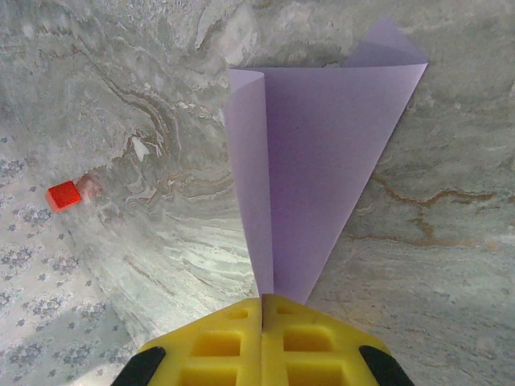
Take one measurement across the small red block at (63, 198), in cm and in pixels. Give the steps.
Physical size ≈ 3.1 cm
Edge pixels: (57, 186), (68, 207)
Size in pixels = sqrt((68 - 57)^2 + (207 - 186)^2) = 24 px
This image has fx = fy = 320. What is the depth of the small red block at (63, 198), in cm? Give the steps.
Distance from the camera = focal length * physical size / size in pixels = 320 * 3.1 / 24 = 41.3 cm
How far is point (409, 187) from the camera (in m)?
0.100
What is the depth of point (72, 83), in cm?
26.4
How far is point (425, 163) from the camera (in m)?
0.093
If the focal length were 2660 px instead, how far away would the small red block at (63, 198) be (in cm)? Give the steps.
Distance from the camera = focal length * physical size / size in pixels = 2660 * 3.1 / 24 = 343.6 cm
